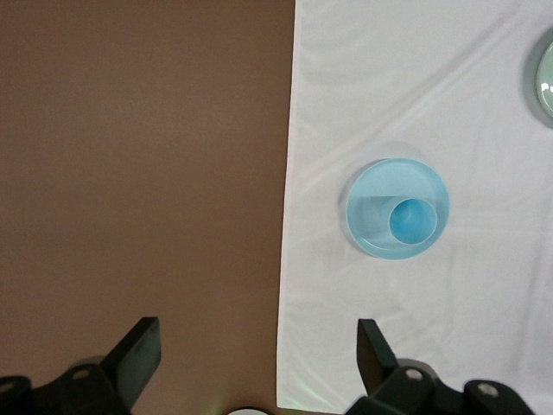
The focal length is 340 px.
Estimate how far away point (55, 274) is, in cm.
64.7
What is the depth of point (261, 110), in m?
0.58
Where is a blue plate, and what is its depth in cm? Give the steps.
Pixel: (392, 177)
Opposite edges: (346, 208), (448, 208)
Size in pixels = 448 − 346 = 102 px
Actual size ≈ 18.3 cm
Distance = focal length × actual size ÷ size in pixels = 340 × 18.3 ÷ 102 = 61.0 cm
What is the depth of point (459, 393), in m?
0.10
